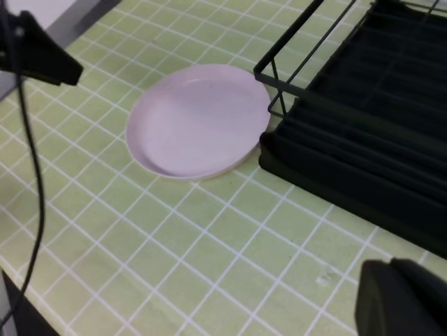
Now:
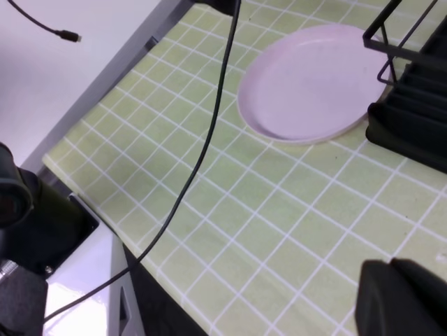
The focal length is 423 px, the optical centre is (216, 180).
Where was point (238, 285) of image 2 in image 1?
[127, 314]
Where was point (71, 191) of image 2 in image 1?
out of view
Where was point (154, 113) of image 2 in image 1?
[47, 129]
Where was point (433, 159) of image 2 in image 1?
[315, 187]
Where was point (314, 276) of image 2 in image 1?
[205, 301]
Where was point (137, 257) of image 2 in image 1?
[19, 287]
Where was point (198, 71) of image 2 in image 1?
[98, 89]
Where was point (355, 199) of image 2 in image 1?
[247, 223]
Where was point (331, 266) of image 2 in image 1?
[222, 290]
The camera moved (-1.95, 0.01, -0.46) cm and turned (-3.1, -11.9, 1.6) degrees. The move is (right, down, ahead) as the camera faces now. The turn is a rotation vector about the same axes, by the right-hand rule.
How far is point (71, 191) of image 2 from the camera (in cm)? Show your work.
Match in image 1: out of view, so can't triangulate
Estimated depth: about 68.7 cm
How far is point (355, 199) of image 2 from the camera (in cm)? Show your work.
Match in image 1: (247, 223)
Lens distortion: small
Without the rotation = (247, 223) rotated by (3.1, 11.9, -1.6) degrees = (339, 199)
Disparity in x = 339 - 355 = -16 px
Pixels from centre = 339 - 216 = 123 px
Depth = (focal length * move right - pixels from centre * move ahead) / disparity = (423 * (-1.95) - 123 * (-0.46)) / (-16) = (-824.85 - (-56.58)) / (-16) = -768.27 / (-16) = 48.0 cm
